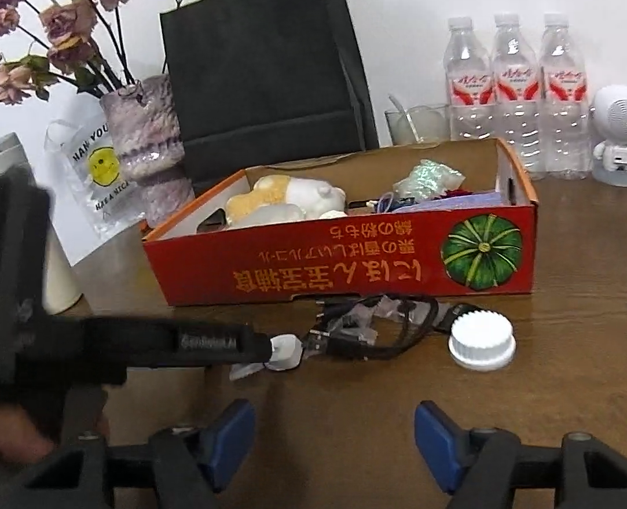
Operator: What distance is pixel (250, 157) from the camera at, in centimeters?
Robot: 56.8 cm
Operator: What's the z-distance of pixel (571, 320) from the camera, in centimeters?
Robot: 25.0 cm
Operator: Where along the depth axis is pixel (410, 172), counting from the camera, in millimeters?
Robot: 500 mm
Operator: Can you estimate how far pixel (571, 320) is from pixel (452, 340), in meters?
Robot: 0.090 m
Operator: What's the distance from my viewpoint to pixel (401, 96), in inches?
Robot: 22.9 in
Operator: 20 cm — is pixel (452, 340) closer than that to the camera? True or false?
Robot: False
